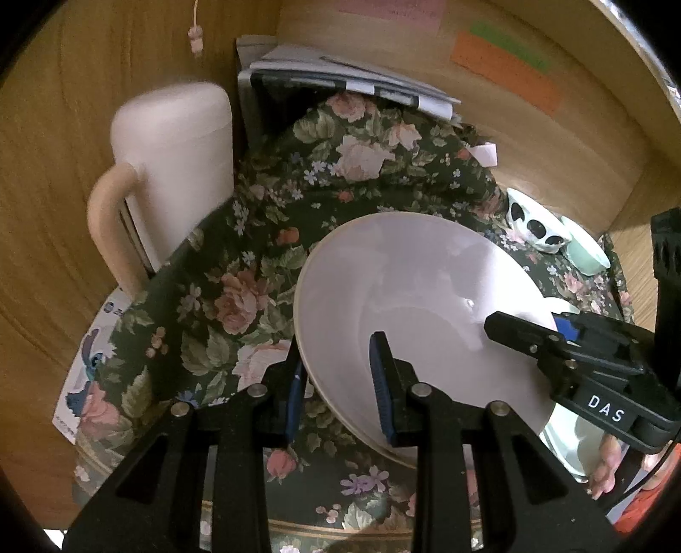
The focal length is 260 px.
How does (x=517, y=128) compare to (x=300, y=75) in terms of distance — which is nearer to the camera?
(x=300, y=75)

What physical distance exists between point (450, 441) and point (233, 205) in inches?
6.91

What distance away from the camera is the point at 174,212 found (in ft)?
0.421

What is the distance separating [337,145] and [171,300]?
0.206 m

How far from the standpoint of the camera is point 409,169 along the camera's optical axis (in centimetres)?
26.3

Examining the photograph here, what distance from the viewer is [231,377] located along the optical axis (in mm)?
149

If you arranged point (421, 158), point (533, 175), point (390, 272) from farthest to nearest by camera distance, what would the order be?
point (533, 175), point (421, 158), point (390, 272)

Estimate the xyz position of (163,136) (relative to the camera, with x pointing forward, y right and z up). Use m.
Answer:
(0.095, -0.089, 0.069)

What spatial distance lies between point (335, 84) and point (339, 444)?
0.274 m

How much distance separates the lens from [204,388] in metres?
0.147

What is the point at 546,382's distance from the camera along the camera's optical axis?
10.2 centimetres

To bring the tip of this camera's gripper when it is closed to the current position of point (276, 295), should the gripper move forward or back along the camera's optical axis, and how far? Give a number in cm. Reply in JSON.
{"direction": "forward", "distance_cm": 5.7}

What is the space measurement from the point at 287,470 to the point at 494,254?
0.192m

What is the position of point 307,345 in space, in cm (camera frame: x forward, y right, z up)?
(10.2, -1.3, -2.9)

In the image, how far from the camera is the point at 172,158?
0.347ft

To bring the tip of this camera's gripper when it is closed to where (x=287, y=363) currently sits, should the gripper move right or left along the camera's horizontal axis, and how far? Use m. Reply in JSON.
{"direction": "left", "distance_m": 0.020}

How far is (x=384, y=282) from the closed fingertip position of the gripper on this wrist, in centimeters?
5.4

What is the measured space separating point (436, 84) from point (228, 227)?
354 millimetres

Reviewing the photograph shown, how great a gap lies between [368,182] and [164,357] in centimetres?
25.6

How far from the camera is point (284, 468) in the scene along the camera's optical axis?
0.116 meters

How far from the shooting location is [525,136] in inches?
12.24

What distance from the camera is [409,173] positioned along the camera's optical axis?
26.8cm

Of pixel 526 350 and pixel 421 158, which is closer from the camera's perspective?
pixel 526 350

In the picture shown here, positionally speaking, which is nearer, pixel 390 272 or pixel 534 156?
pixel 390 272

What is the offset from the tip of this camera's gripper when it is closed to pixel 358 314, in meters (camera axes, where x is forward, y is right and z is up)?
(0.021, 0.011, 0.011)

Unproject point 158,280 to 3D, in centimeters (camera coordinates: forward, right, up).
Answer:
(11.4, -9.7, -0.4)

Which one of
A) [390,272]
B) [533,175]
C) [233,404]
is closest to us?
[233,404]
